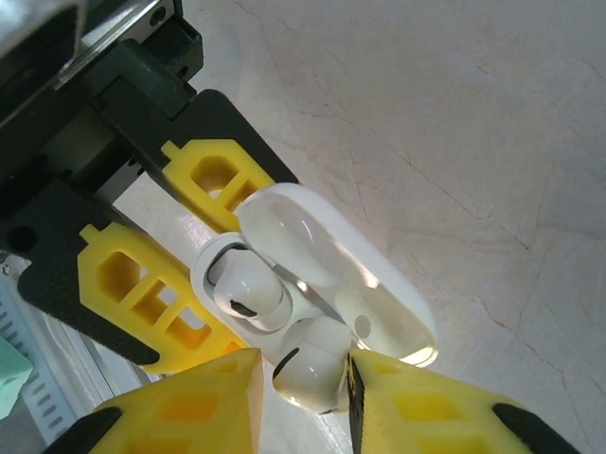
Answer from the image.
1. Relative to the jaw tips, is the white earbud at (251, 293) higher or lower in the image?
higher
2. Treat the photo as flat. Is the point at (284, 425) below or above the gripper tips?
below
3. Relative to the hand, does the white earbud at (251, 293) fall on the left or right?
left
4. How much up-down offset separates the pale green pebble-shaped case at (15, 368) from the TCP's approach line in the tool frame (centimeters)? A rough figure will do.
18 cm down
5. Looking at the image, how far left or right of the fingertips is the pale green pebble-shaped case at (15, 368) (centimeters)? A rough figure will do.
25 cm left
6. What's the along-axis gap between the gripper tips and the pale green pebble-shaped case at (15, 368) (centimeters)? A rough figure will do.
16 cm
